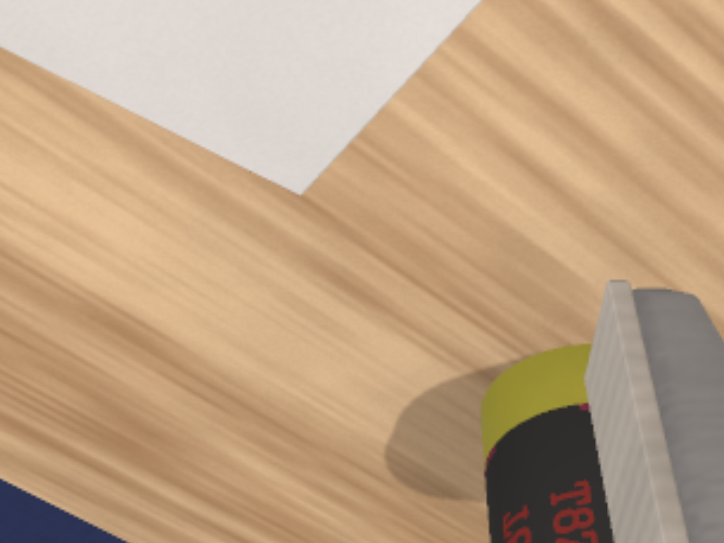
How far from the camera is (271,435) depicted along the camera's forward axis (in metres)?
0.308

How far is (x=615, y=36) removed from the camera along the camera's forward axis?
228 millimetres

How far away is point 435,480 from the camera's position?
320 millimetres

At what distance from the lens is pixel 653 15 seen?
0.225m

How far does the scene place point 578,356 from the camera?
0.283 metres

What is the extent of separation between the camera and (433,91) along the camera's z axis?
23.6 centimetres

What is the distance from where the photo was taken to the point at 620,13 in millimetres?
225

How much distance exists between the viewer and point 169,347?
0.938 feet
